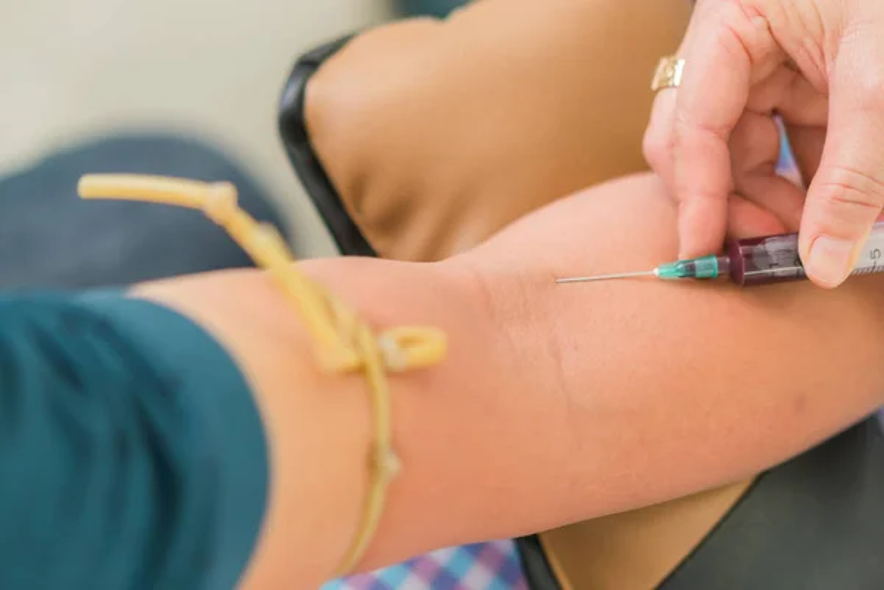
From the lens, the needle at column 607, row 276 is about 36 cm away.
